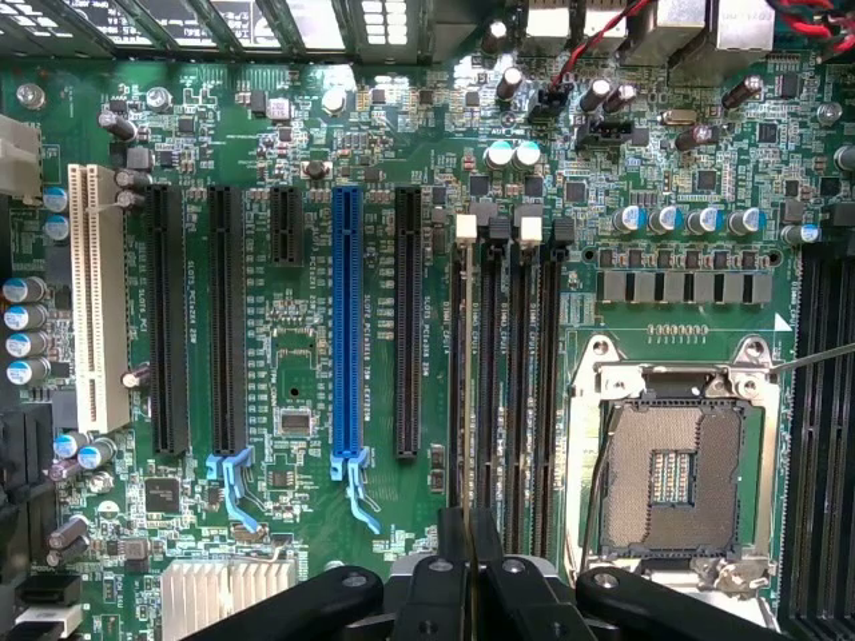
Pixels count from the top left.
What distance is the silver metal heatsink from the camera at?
The silver metal heatsink sits about 18 centimeters away.
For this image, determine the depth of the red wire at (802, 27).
About 16 centimeters from the camera.
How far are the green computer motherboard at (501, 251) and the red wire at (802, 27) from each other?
My estimate is 12 centimeters.
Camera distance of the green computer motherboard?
Roughly 17 centimeters from the viewpoint.
